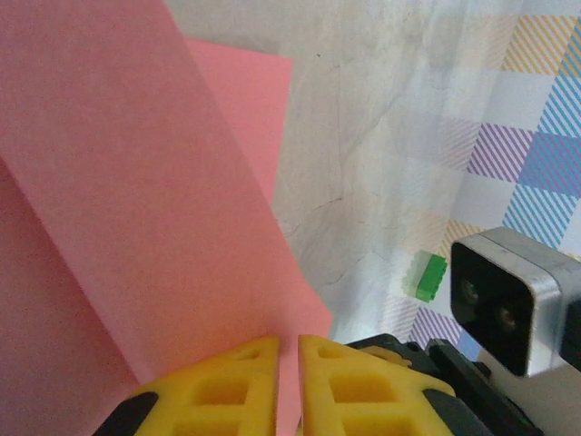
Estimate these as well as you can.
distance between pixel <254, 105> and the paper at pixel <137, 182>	4.0 cm
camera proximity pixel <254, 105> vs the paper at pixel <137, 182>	the paper at pixel <137, 182>
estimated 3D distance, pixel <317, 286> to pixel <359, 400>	9.8 cm
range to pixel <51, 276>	6.1 cm
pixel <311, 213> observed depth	14.0 cm
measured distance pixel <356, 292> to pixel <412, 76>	13.3 cm
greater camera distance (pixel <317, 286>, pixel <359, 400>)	pixel <317, 286>
